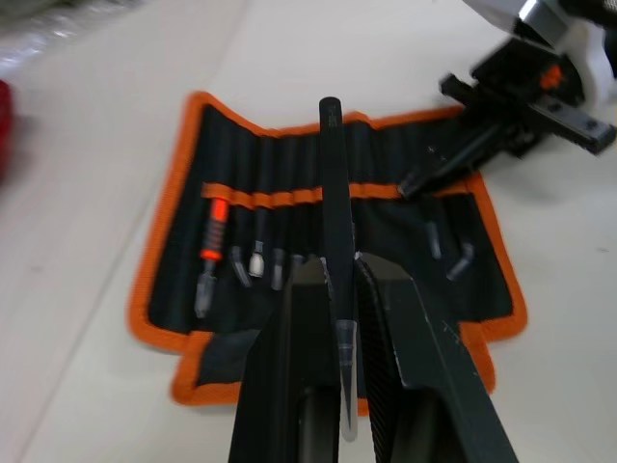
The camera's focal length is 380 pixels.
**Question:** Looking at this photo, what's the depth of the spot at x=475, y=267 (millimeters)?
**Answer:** Roughly 218 mm from the viewpoint.

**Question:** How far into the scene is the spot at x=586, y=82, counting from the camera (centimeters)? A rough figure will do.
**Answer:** It's roughly 21 cm from the lens.

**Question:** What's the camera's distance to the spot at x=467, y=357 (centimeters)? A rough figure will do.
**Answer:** It's about 6 cm away.

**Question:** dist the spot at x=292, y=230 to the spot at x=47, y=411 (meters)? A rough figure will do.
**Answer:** It's about 0.18 m.

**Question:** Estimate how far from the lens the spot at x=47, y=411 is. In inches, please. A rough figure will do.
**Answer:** Depth: 9 in.

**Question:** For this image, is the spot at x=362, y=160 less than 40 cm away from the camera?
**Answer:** yes

